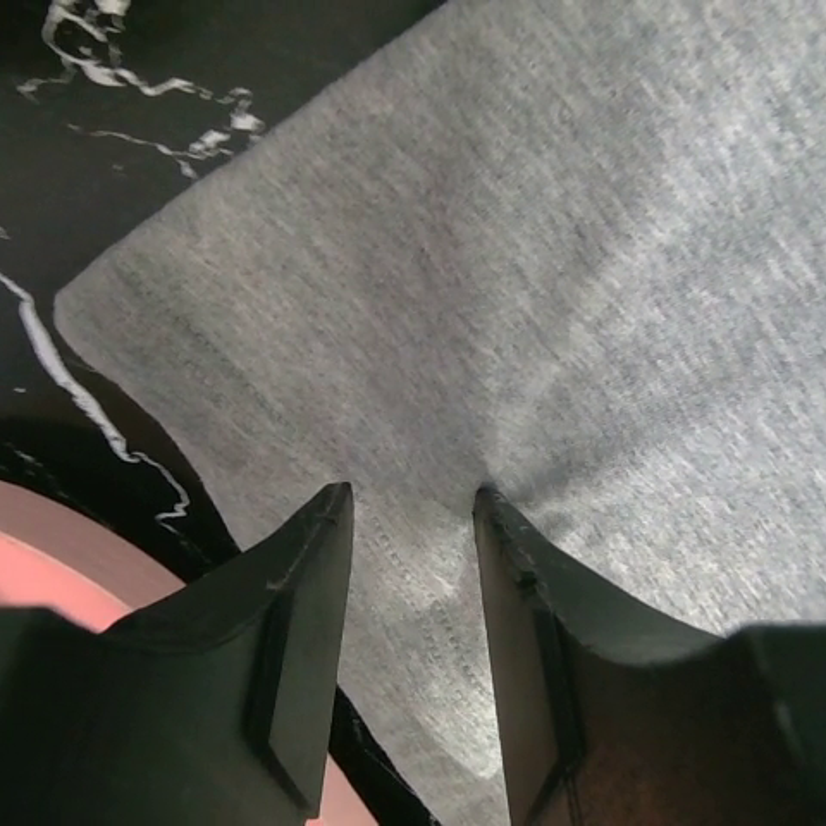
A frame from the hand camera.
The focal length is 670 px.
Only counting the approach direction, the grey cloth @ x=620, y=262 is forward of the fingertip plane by 0.014 metres.
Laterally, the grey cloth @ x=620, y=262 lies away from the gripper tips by 0.036 metres right.
